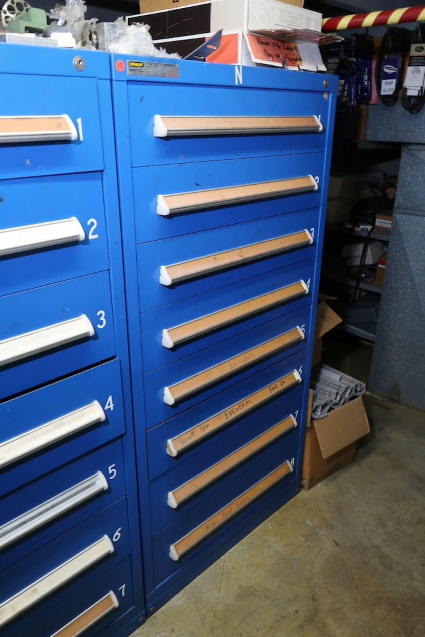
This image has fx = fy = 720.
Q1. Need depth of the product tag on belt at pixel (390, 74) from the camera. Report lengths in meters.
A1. roughly 3.17 m

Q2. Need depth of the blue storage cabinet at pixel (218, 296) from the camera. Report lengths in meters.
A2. roughly 2.29 m

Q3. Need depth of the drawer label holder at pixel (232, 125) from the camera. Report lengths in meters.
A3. roughly 2.09 m

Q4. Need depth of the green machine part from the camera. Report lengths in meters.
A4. roughly 1.84 m

